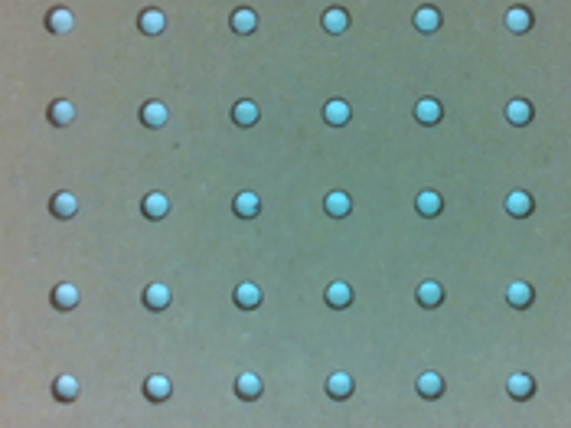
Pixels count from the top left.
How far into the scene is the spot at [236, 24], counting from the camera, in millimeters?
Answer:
280 mm or so.
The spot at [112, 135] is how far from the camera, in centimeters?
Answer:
Roughly 28 cm.
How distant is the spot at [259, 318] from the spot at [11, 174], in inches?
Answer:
Straight line: 3 in.
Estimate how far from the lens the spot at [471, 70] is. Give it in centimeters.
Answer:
That's 27 cm.
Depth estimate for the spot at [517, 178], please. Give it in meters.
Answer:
Depth: 0.27 m.
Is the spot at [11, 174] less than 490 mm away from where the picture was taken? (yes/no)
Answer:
Yes.
